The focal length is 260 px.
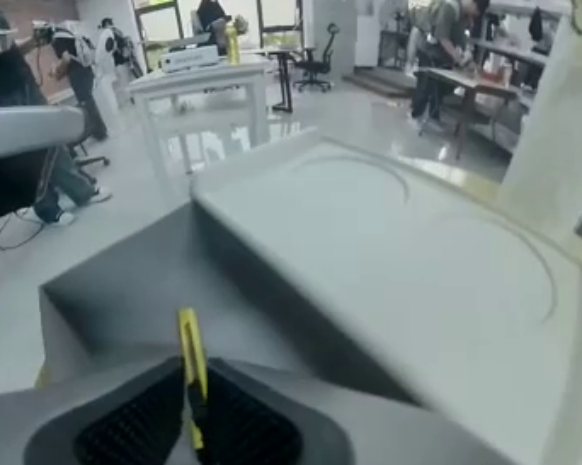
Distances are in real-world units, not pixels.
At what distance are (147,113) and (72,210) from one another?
134.9 cm

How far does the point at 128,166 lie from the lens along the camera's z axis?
7.058 ft

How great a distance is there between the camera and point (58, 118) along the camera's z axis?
117 millimetres

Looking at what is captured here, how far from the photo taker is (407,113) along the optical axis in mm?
3425

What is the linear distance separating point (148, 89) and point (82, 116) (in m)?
1.011

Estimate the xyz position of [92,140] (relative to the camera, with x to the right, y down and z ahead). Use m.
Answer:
(-2.696, -1.359, 2.752)

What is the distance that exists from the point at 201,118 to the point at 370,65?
19.291 feet

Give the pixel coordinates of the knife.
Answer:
[191, 367]

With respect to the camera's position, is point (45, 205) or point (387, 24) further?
point (387, 24)

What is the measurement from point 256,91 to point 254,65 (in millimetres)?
105

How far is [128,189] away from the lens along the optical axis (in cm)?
183.6

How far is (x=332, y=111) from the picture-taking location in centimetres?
340.2

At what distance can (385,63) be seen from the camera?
545.8cm

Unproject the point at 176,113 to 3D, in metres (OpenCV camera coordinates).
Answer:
(-0.577, -0.651, 1.195)

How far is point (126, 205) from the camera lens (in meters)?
1.685

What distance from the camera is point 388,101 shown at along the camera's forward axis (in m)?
3.863
